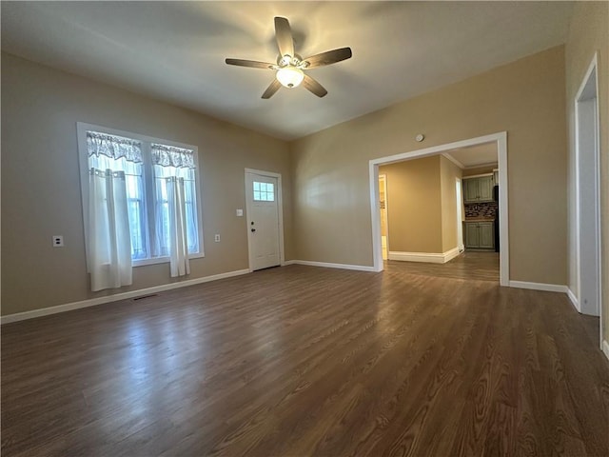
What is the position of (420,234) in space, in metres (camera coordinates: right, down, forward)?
(2.63, 0.14, 5.86)

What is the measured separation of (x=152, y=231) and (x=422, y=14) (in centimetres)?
425

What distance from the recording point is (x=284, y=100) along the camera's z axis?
4.07 meters

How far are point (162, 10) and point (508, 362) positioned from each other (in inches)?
152

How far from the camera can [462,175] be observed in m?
7.76

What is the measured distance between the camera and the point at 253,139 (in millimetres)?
5418

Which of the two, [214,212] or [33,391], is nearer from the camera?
[33,391]

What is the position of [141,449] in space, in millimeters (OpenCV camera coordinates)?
(-702, 951, 1106)

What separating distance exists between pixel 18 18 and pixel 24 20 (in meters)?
0.04

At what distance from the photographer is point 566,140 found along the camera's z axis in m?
2.99

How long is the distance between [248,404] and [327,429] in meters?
0.45

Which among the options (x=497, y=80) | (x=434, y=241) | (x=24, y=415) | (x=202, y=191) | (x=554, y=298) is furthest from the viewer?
(x=434, y=241)

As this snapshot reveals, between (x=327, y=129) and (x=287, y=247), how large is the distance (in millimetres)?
2772

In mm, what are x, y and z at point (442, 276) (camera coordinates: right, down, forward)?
(2276, 790, 4230)

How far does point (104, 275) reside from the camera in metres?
3.38

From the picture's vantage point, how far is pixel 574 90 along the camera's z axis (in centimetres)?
255

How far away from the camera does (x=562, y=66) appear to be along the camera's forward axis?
300cm

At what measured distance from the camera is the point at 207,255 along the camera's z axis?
15.1 feet

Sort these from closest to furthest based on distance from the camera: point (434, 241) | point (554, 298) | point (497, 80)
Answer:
point (554, 298) < point (497, 80) < point (434, 241)

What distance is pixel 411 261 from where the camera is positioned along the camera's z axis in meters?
5.92

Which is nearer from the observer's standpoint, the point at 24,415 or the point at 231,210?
the point at 24,415

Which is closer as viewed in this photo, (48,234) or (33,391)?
(33,391)

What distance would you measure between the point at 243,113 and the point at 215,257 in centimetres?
262
